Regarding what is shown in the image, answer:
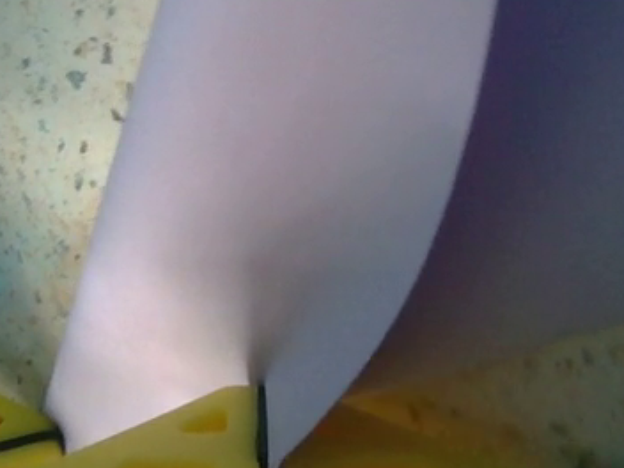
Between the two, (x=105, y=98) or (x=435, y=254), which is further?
(x=105, y=98)

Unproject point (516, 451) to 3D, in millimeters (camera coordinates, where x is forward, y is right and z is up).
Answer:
(82, 23, -24)

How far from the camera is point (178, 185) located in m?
0.09

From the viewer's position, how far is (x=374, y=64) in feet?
0.23

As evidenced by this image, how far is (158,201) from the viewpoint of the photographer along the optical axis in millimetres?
97

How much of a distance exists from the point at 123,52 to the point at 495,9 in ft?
0.20

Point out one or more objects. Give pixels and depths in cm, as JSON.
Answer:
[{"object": "sheet", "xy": [346, 89], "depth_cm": 7.3}]

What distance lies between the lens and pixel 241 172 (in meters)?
0.09

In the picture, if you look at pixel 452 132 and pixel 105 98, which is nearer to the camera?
pixel 452 132

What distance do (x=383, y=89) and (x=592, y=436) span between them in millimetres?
42

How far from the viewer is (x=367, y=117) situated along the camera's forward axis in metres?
0.07

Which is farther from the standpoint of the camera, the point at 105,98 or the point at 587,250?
the point at 105,98

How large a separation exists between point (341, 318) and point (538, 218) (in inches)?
1.07

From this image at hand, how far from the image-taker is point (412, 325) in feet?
0.26

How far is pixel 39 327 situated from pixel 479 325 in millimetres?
100

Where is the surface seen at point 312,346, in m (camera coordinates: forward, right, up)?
(0.088, 0.000, -0.014)

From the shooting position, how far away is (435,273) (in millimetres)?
75

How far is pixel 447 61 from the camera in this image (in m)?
0.07
